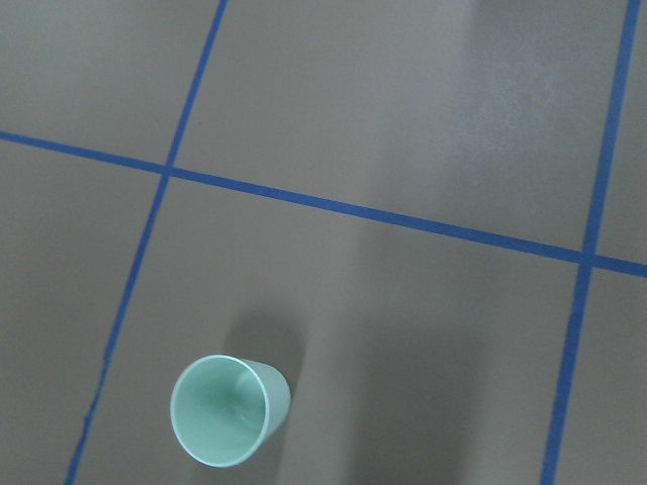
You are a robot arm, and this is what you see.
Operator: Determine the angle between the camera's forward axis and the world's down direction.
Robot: 18 deg
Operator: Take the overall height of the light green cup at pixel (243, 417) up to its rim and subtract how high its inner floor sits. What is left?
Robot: 8.2 cm
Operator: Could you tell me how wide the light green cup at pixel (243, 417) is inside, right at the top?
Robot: 7.2 cm
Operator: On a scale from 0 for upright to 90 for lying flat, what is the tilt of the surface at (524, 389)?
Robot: 90 deg
